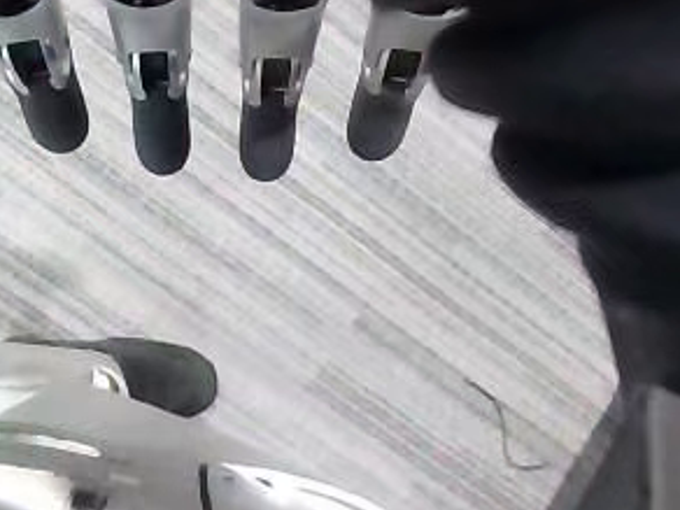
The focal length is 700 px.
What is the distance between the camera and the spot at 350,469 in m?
0.611 meters
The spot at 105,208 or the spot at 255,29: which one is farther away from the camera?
the spot at 105,208
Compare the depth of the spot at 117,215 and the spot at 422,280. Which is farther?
the spot at 422,280
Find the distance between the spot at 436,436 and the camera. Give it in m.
0.644 meters
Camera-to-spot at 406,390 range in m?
0.641 meters
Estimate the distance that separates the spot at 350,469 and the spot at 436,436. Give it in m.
0.087 meters
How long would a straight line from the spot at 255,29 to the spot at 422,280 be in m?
0.523 meters
